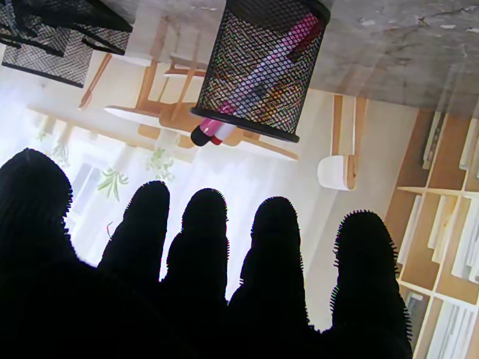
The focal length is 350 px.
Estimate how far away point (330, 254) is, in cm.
45.8
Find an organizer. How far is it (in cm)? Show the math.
Position in the image: (273, 20)
Opposite edges: (214, 44), (312, 72)
Size in the image = √((312 − 214)² + (72 − 44)²) = 102 px
Real size ≈ 7.8 cm
Distance = focal length × real size / size in the image = 350 × 7.8 / 102 = 26.8 cm
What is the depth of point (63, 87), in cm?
81.9
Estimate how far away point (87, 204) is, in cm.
67.7
